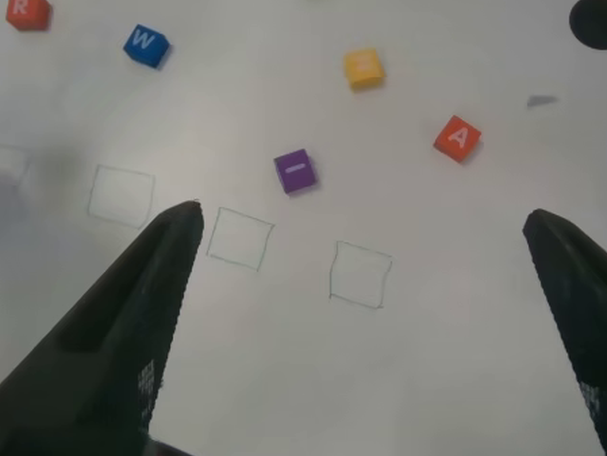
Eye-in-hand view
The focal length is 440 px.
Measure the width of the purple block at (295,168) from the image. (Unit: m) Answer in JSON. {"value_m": 0.030}
